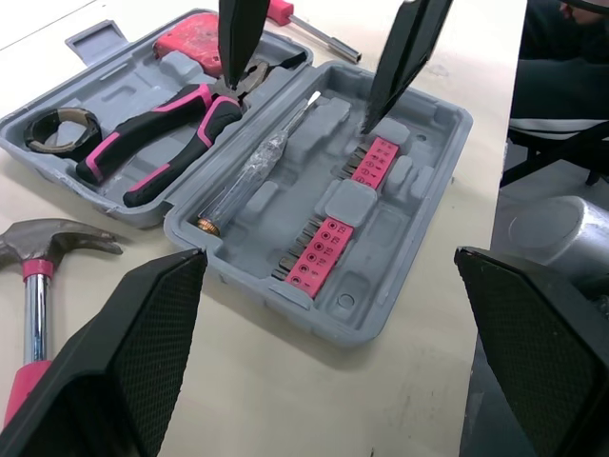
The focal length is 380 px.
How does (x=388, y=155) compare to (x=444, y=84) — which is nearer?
(x=388, y=155)

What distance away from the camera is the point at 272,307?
17.2 centimetres

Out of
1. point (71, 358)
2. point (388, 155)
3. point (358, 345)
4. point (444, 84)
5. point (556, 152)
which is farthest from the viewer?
point (556, 152)

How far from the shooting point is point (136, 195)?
0.20 m

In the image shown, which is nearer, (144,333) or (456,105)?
(144,333)

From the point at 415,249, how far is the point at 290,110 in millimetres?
127

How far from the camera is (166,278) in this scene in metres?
0.07

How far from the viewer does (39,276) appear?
17.7 centimetres

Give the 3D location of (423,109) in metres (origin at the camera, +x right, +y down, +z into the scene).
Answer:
(0.086, -0.085, 0.265)

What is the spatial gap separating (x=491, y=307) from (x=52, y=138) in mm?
255

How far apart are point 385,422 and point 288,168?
0.14 meters

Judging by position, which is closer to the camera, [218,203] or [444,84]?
[218,203]

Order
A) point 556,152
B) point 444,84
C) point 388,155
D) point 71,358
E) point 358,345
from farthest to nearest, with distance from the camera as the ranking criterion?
point 556,152 > point 444,84 > point 388,155 > point 358,345 > point 71,358

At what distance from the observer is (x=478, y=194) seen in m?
0.24

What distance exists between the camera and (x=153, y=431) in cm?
6.8

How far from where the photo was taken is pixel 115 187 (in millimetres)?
210

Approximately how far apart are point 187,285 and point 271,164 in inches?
5.54

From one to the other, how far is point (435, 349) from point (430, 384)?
1.6 cm

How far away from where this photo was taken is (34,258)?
0.590 feet

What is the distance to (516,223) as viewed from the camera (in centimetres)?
36.3

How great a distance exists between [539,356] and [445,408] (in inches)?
4.32

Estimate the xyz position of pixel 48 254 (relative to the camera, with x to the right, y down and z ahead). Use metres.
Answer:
(-0.127, 0.013, 0.183)

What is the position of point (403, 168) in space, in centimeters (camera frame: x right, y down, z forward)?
(6.0, -3.6, 22.5)
